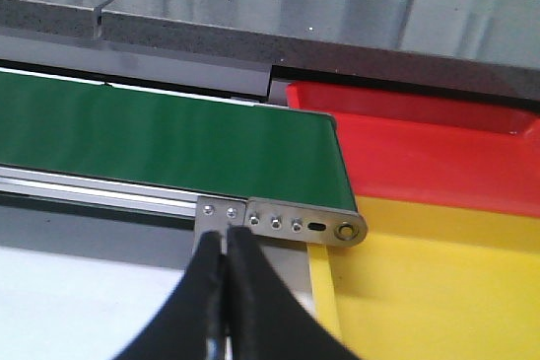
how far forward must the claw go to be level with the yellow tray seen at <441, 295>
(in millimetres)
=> 197 mm
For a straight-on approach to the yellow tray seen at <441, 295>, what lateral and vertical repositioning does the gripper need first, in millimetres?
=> Right by 157 mm; down by 165 mm
